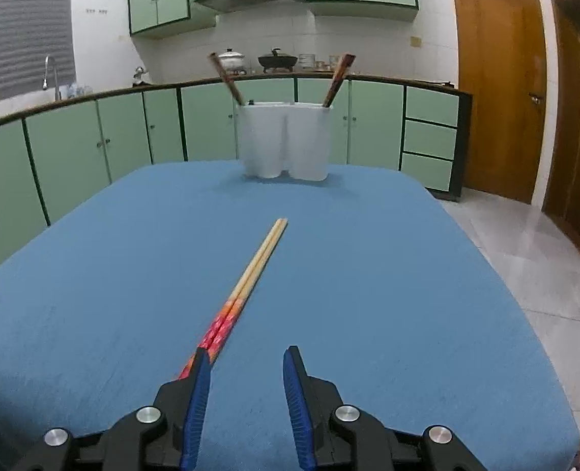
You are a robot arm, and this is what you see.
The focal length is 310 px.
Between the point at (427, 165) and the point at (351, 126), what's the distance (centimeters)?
Roughly 58.3 centimeters.
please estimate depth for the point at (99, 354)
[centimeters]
Roughly 17.1 centimeters.
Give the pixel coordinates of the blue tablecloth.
(399, 285)
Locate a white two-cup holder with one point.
(287, 142)
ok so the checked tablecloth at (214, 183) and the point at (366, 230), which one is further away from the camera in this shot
Checked tablecloth not visible.
